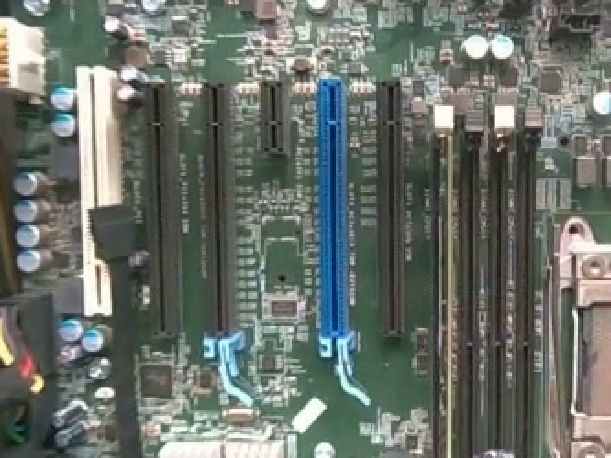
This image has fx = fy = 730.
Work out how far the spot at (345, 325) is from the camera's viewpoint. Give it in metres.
roughly 0.261 metres
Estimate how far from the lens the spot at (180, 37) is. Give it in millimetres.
roughly 270 millimetres
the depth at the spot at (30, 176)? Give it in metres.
roughly 0.271 metres
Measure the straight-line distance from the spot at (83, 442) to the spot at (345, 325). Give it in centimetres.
roughly 10.9 centimetres
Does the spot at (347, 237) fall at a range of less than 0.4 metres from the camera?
yes
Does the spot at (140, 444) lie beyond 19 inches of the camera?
no
